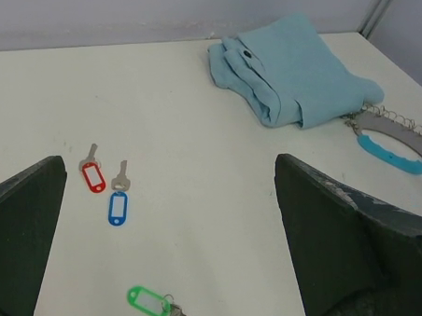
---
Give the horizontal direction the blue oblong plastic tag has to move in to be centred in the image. Right.
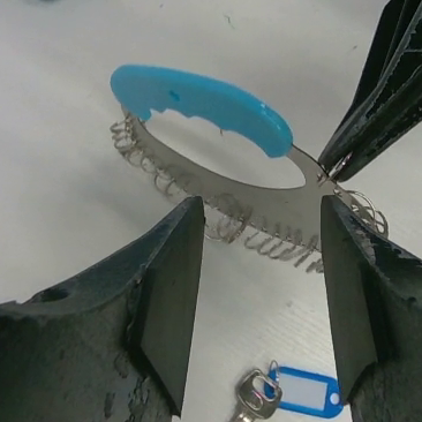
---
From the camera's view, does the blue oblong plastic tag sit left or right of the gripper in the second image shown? Right.
